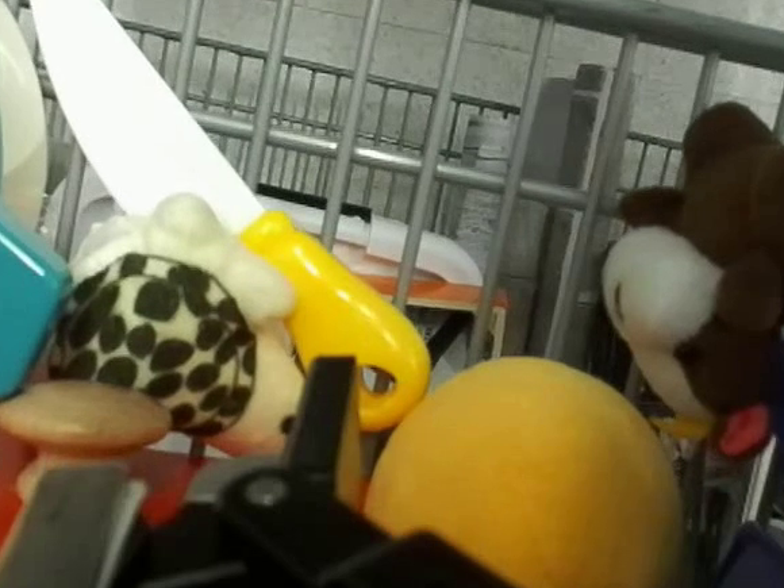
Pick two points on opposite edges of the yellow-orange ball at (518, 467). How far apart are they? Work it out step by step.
True span ≈ 6.2 cm
Edge pixels: (407, 415), (679, 544)
Span in pixels = sqrt((679 - 407)^2 + (544 - 415)^2) = 301 px
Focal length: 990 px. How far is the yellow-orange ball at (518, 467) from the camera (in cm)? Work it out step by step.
Depth = focal length * true span / span in pixels = 990 * 6.2 / 301 = 20.4 cm
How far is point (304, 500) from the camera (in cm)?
11.3
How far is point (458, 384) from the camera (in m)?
0.217
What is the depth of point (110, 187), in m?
0.228
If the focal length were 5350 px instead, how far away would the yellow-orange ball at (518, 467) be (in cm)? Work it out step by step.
Depth = focal length * true span / span in pixels = 5350 * 6.2 / 301 = 110.2 cm
